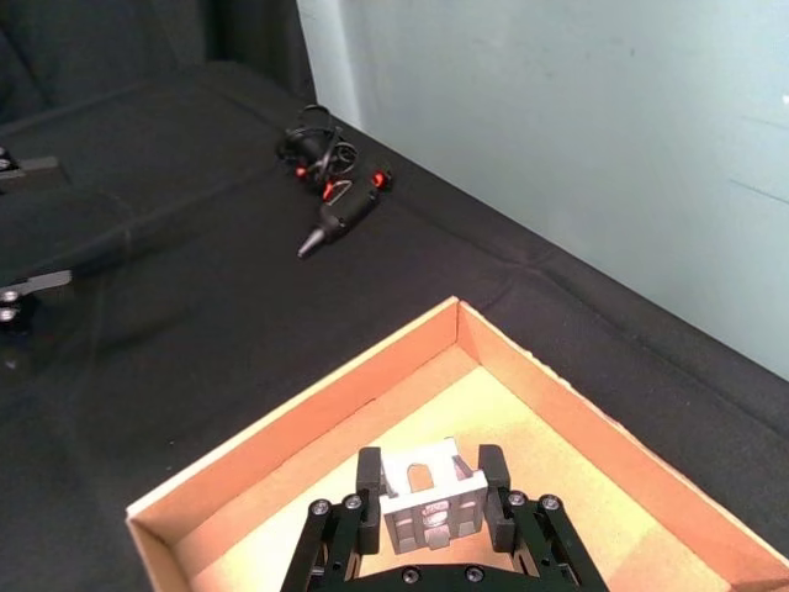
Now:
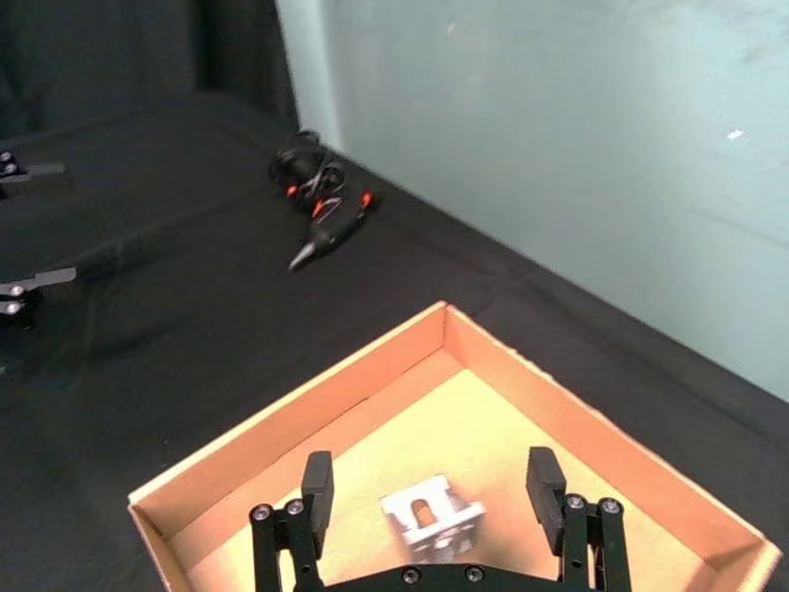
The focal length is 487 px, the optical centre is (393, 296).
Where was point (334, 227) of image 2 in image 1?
[345, 210]
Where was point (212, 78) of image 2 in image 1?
[223, 47]
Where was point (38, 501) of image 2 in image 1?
[47, 502]
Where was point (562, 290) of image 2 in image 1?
[586, 279]
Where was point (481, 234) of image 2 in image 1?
[500, 217]
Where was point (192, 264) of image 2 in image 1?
[200, 252]
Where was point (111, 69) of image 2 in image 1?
[119, 41]
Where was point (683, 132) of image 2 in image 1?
[728, 97]
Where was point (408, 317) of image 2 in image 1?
[421, 309]
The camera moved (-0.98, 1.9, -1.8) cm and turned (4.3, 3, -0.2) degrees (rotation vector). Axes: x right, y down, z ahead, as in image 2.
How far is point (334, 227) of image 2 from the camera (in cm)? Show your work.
In image 1: (345, 210)
Lens distortion: small
Without the rotation = (345, 210) rotated by (-4.3, -3, 0.2) degrees = (320, 247)
Disparity in y = 247 - 227 = 20 px
Pixels from centre = 247 - 296 = -49 px
Depth = (focal length * move down - pixels from centre * move ahead) / disparity = (487 * 1.9 - (-49) * (-1.8)) / 20 = (925.3 - 88.2) / 20 = 837.1 / 20 = 41.9 cm
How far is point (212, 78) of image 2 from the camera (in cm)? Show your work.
In image 1: (223, 47)
Lens distortion: small
Without the rotation = (223, 47) rotated by (-4.3, -3, 0.2) degrees = (201, 87)
Disparity in x = 201 - 212 = -11 px
Pixels from centre = 201 - 393 = -192 px
Depth = (focal length * move right - pixels from centre * move ahead) / disparity = (487 * (-0.98) - (-192) * (-1.8)) / (-11) = (-477.26 - 345.6) / (-11) = -822.86 / (-11) = 74.8 cm
